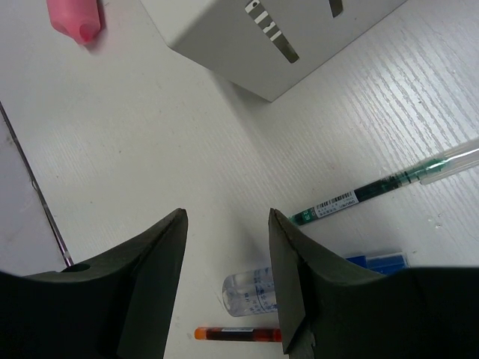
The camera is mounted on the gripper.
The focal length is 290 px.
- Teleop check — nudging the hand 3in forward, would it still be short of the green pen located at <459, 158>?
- No.
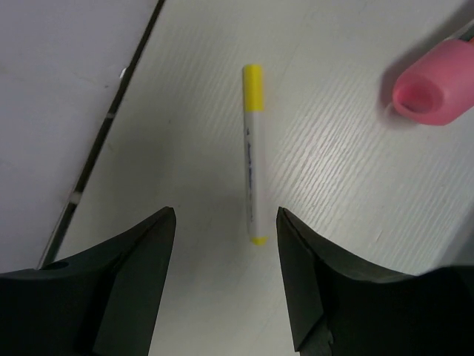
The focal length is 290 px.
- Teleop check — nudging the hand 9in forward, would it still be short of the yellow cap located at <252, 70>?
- No.
